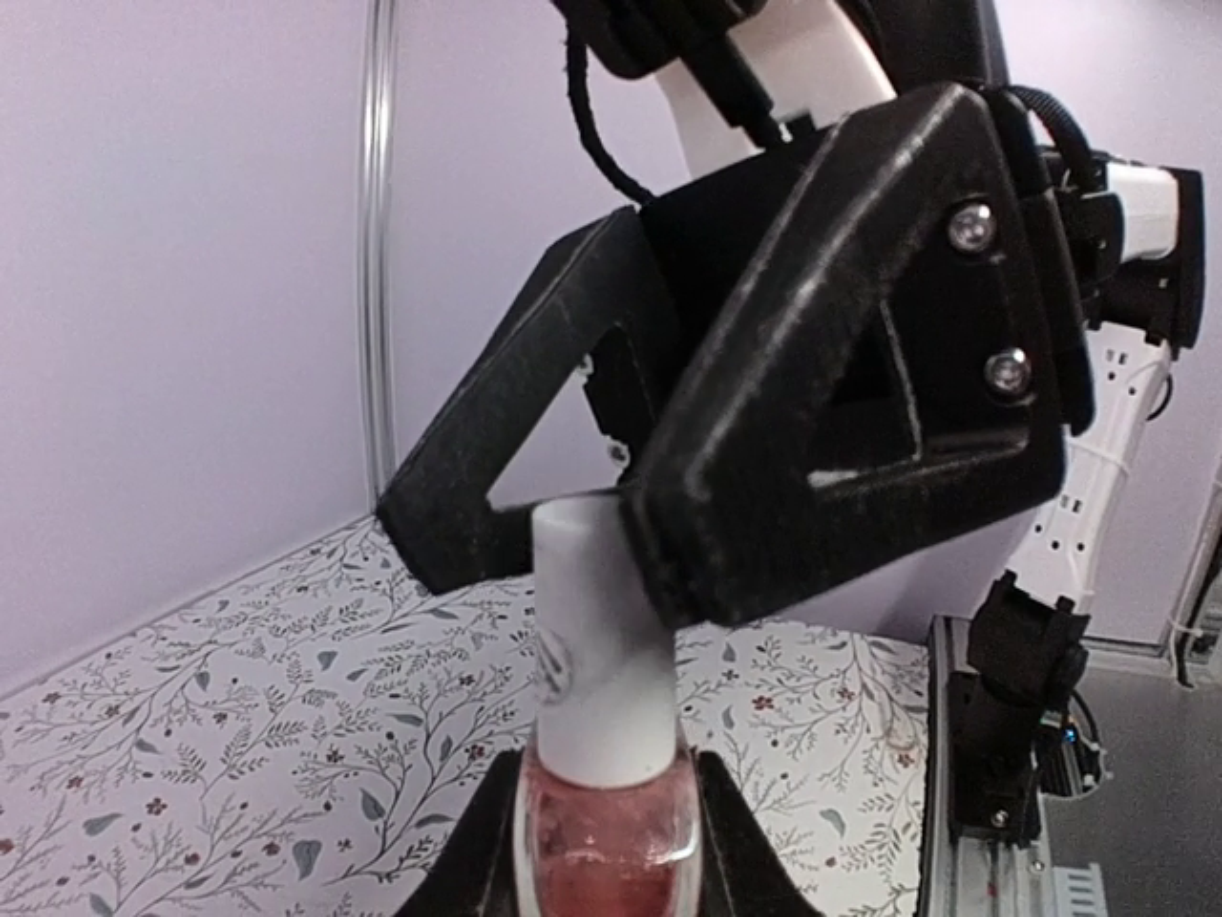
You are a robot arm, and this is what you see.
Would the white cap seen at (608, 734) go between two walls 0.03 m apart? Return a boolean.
True

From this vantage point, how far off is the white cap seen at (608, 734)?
0.065 m or so.

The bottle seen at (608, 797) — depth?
Depth: 0.065 m.

